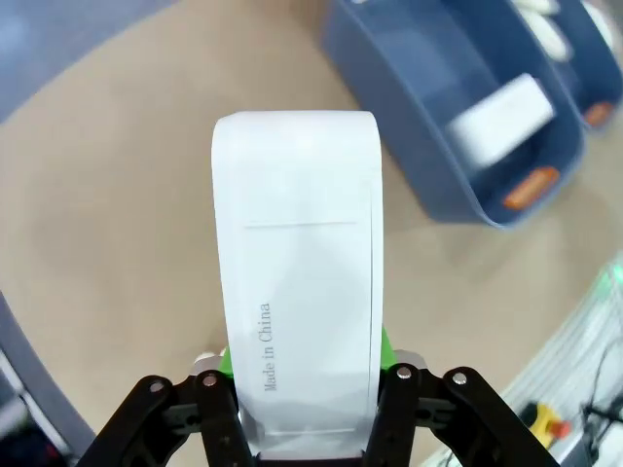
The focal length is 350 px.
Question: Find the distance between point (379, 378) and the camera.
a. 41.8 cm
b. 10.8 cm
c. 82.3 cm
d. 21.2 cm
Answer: b

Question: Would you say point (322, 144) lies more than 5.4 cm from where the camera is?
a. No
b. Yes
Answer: b

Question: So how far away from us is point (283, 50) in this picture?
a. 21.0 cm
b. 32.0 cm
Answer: b

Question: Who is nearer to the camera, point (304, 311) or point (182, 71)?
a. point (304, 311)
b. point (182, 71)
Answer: a

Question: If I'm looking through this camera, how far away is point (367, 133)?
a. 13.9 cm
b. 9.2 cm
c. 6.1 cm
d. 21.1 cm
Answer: b

